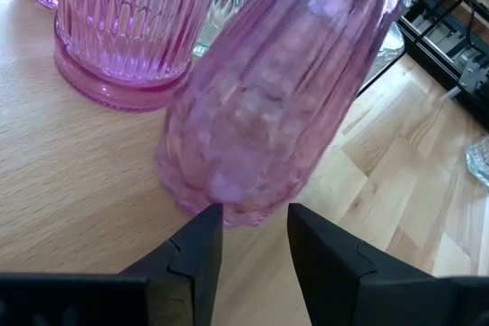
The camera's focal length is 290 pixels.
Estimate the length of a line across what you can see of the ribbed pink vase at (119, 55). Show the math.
Actual size ≈ 6.0 cm
Edges: (55, 55), (190, 55)
Apparent size = 190 - 55 = 135 px
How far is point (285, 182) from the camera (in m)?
0.112
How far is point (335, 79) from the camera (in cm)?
9.5
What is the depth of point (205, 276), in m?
0.068
